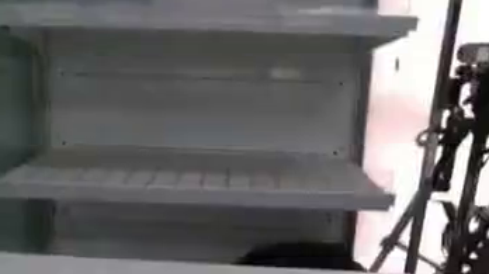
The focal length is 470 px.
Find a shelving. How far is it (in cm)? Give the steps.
Pixel: (106, 174)
Edges: (12, 170), (374, 184)
Apparent size = sqrt((374 - 12)**2 + (184 - 170)**2) = 362 px
Physical size ~ 87.0 cm
Distance = focal length * physical size / apparent size = 470 * 87.0 / 362 = 113.0 cm
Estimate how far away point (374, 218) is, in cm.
142.5
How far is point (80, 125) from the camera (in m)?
1.336
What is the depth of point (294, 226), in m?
1.362
